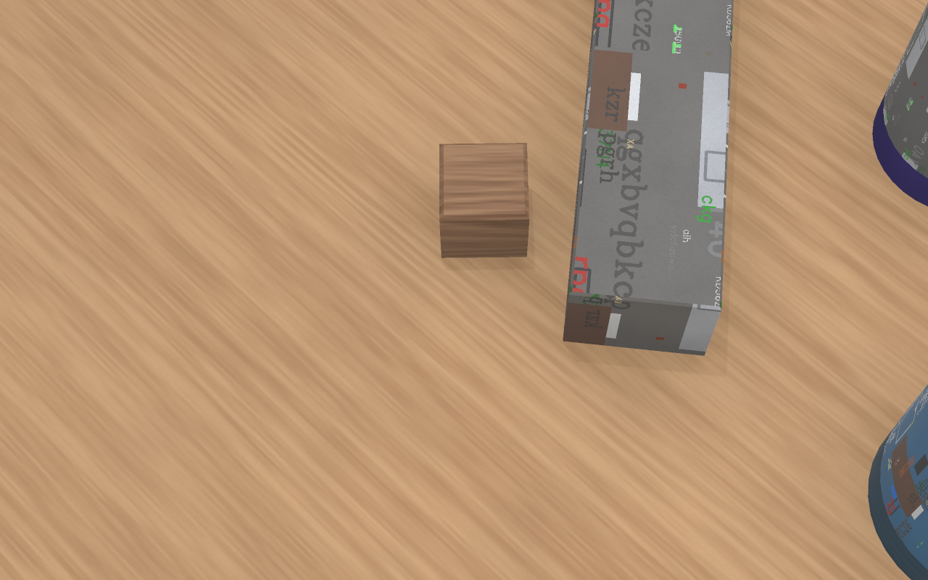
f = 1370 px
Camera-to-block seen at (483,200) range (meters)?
0.447 meters
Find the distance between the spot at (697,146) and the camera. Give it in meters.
0.446 meters
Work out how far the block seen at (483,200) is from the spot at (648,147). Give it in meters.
0.056 meters
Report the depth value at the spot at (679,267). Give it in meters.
0.427 meters
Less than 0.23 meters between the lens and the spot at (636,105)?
no
